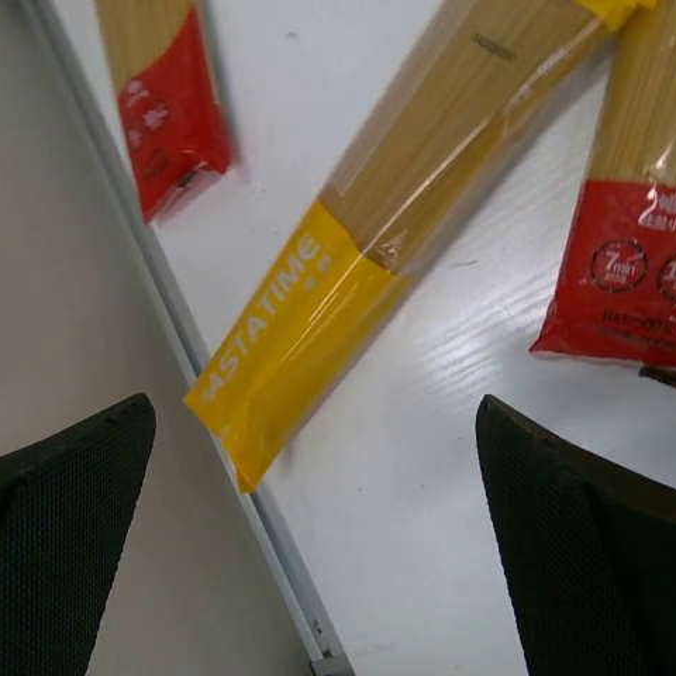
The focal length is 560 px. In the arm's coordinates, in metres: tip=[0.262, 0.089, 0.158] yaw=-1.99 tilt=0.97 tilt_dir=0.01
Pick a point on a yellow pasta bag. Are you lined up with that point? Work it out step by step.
Yellow pasta bag: pixel (489, 62)
Going straight down, the gripper lands at: (476, 368)
Error right in the picture ≈ 0.016 m
Error up in the picture ≈ 0.131 m
Picture right, in the arm's axes = (cos(yaw), sin(yaw)) = (cos(-1.99), sin(-1.99)) = (-0.407, -0.913)
Picture up, in the arm's axes = (-sin(yaw), cos(yaw)) = (0.913, -0.407)
Move = error right · picture right + error up · picture up = 0.016 · (-0.407, -0.913) + 0.131 · (0.913, -0.407) = (0.113, -0.068) m
New position = tip + move = (0.262, 0.089) + (0.113, -0.068) = (0.375, 0.021) m
Distance to move = √(0.113² + (-0.068)²) = 0.132 m
Lined up (within 0.02 m)? 0.132 ≥ 0.02, so no
